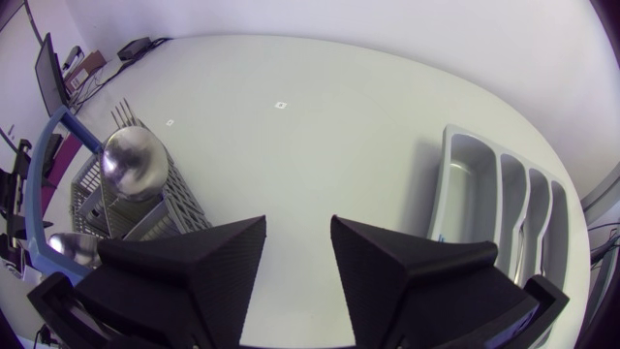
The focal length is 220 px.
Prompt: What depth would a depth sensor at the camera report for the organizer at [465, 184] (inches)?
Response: 9.8

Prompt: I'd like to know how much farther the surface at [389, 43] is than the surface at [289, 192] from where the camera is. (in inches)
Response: 6.3

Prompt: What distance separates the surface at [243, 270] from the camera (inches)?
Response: 3.6

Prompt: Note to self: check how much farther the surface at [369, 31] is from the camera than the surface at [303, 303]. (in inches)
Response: 9.3

